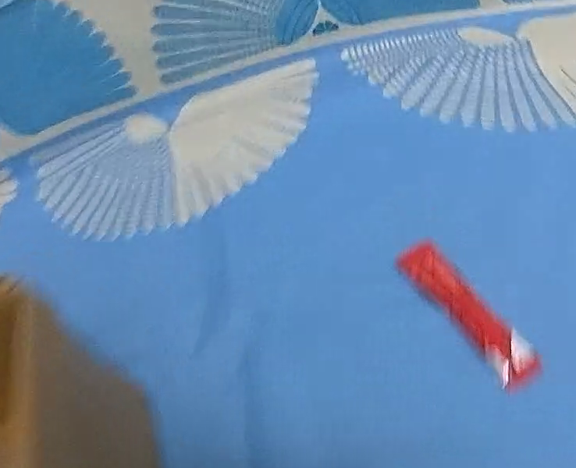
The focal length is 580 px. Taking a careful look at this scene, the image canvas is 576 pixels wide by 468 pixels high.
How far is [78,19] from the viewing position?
1.442 feet

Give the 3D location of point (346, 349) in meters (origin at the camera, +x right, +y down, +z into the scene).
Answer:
(0.032, 0.064, 0.314)

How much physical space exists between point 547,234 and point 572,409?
4.37 inches

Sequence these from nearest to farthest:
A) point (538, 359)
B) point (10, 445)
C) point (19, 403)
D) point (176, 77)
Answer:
1. point (19, 403)
2. point (538, 359)
3. point (10, 445)
4. point (176, 77)

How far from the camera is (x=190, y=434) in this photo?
1.023 feet

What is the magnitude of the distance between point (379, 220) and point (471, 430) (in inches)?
5.82

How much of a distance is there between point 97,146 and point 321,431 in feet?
1.10

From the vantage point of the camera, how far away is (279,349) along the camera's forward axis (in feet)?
1.07

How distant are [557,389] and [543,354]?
21 mm

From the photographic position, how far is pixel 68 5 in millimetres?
430

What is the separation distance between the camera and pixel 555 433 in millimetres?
251

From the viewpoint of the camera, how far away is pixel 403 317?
1.037 ft

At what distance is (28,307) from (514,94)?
351mm

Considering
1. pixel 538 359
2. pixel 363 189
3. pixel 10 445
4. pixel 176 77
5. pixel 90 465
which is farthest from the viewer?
pixel 176 77

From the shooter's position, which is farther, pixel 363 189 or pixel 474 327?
pixel 363 189

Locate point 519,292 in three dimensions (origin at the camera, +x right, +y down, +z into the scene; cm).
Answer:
(12.8, 2.9, 30.4)

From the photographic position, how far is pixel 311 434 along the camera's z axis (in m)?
0.29

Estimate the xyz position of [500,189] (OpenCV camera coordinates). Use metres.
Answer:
(0.133, -0.031, 0.351)

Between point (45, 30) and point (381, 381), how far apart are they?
0.39 meters

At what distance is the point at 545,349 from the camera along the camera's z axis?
0.28 metres

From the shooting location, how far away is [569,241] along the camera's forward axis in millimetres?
315

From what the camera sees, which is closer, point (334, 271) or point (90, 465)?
point (90, 465)
